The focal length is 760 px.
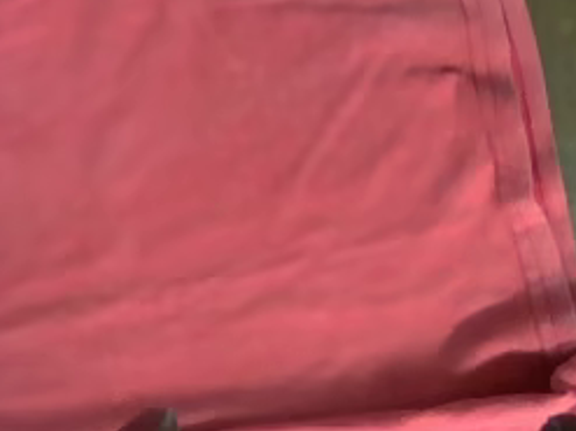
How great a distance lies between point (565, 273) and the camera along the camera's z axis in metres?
0.292

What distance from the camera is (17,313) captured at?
0.322 m

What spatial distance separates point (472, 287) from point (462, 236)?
0.021 metres

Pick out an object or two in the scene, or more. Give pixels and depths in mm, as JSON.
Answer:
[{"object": "stitched hem", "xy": [516, 131], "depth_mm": 285}]

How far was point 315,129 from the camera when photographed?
0.297m

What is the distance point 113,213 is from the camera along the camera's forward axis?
0.312 m

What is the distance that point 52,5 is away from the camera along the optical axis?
305 mm

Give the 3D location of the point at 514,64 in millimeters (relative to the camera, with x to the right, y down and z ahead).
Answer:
(88, -59, 285)

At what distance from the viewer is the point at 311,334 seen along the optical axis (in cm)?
30.7

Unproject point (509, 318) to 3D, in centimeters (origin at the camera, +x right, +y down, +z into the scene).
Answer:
(8.8, 4.1, 29.6)

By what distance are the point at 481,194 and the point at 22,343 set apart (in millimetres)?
196

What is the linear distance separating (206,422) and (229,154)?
0.360 ft

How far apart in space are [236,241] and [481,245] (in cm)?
9.7

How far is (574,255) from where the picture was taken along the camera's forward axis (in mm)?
290

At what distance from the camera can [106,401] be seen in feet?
1.055
